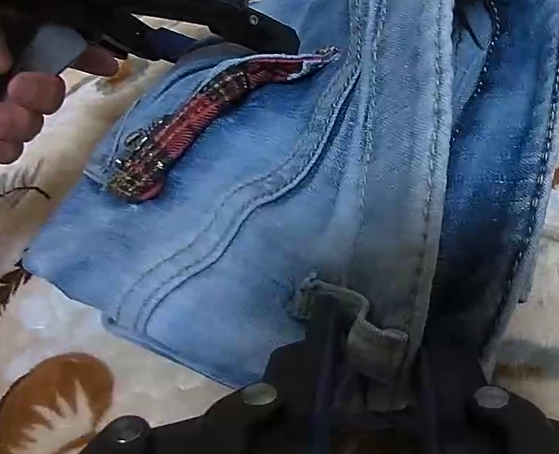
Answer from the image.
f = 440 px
1. Find the distance between the point at <408, 122> and the camera. I need it in cm. No need to be exact.
~11 centimetres
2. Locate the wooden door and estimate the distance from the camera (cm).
I can't spot any wooden door.
3. Locate the jeans with one point.
<292, 158>
4. The point at <231, 269> to the point at <298, 95>, how far in cm? No need to be exact.
~8 centimetres
